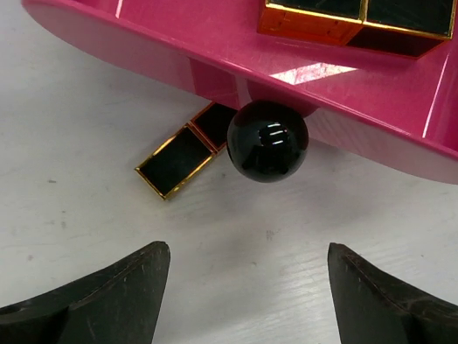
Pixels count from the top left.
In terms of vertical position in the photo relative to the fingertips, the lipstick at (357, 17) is further up.
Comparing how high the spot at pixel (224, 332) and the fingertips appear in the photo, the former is lower.
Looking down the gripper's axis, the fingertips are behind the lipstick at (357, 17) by 6 cm.
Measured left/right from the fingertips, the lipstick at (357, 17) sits 4 cm to the right.
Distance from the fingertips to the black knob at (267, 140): 5 cm.
